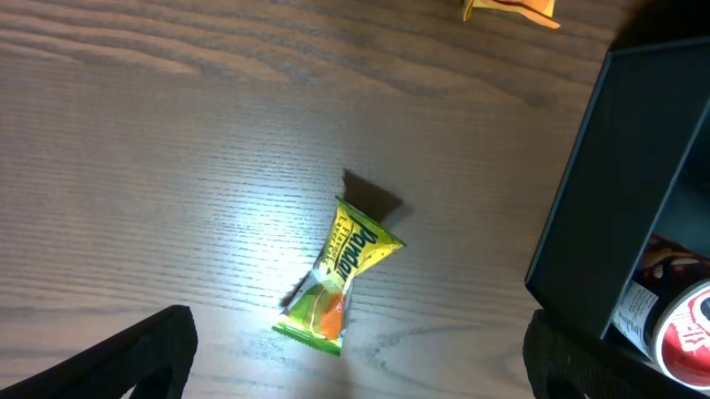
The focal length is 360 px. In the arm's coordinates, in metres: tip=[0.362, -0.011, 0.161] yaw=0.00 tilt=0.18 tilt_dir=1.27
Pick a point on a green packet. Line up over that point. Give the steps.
Green packet: pixel (361, 243)
Going straight down, the gripper lands at: (343, 180)
Offset right in the picture ≈ 0.011 m
Offset up in the picture ≈ -0.034 m
Picture right, in the arm's axes = (cos(yaw), sin(yaw)) = (cos(0.00), sin(0.00)) = (1.000, 0.000)
Picture up, in the arm's axes = (-sin(yaw), cos(yaw)) = (0.000, 1.000)
Move = offset right * picture right + offset up * picture up = 0.011 * (1.000, 0.000) + (-0.034) * (0.000, 1.000) = (0.011, -0.034) m
Target = tip + move = (0.362, -0.011) + (0.011, -0.034) = (0.373, -0.045) m
Length of the move = sqrt(0.011^2 + (-0.034)^2) = 0.036 m
Lined up to begin with (within 0.02 m)? 0.036 >= 0.02, so no
